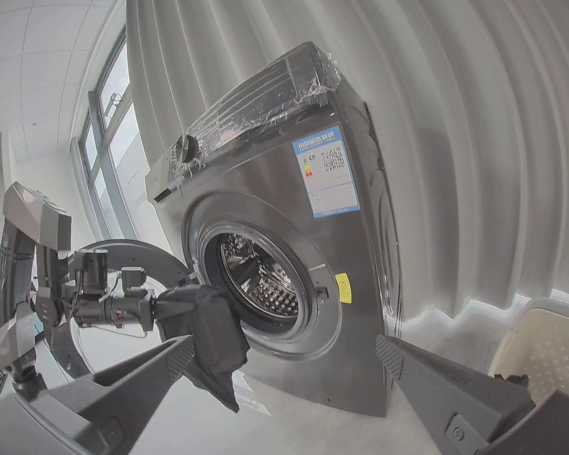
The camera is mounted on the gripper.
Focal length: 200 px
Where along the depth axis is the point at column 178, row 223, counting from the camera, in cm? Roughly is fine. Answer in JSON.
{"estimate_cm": 49}
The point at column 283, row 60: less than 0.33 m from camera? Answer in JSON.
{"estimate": true}
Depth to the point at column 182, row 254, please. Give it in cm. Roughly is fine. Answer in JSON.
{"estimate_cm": 55}
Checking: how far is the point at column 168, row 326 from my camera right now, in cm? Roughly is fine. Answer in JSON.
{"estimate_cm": 28}
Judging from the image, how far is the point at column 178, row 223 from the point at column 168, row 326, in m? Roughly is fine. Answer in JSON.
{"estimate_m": 0.29}
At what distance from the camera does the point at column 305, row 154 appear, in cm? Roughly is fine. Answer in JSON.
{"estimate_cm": 26}
